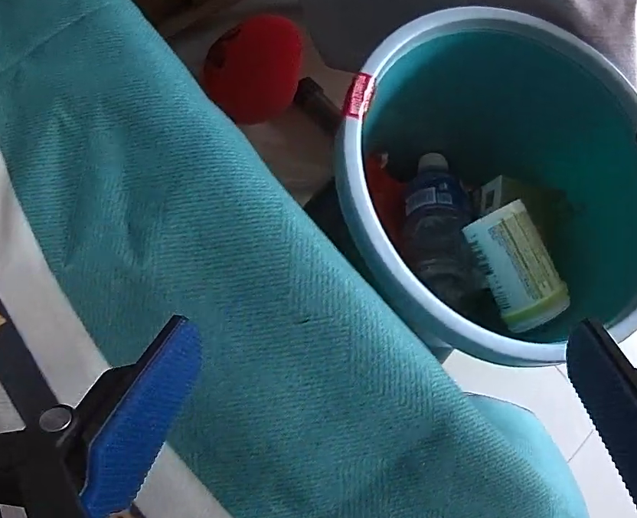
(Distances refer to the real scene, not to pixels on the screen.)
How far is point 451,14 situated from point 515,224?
0.151 m

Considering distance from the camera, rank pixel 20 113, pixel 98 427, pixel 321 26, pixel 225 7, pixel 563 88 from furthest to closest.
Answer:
pixel 225 7 > pixel 321 26 > pixel 563 88 > pixel 20 113 > pixel 98 427

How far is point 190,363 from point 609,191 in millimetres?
334

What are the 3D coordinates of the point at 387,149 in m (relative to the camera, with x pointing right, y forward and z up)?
(0.059, 0.395, 0.094)

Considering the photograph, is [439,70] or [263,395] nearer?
[263,395]

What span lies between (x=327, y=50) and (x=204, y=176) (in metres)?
0.391

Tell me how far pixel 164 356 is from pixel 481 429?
0.122m

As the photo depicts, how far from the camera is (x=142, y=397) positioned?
8.9 centimetres

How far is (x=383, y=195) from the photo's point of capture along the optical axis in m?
0.411

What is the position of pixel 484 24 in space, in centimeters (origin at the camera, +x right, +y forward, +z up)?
(10.9, 27.3, 15.6)

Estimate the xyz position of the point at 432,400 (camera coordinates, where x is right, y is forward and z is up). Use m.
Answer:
(0.040, 0.163, -0.052)

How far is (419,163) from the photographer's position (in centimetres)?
43.7

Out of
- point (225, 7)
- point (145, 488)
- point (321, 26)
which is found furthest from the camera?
point (225, 7)

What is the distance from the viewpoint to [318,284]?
6.68 inches

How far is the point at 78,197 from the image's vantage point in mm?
169

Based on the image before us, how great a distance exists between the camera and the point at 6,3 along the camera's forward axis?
0.611 feet

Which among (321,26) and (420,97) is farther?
(321,26)

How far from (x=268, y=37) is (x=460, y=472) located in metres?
0.583

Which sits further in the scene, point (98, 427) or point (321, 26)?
point (321, 26)

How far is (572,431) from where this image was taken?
2.056 feet

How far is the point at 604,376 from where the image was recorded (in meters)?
0.084

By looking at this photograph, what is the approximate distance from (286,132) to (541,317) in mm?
496

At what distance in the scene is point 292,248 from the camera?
0.172 metres
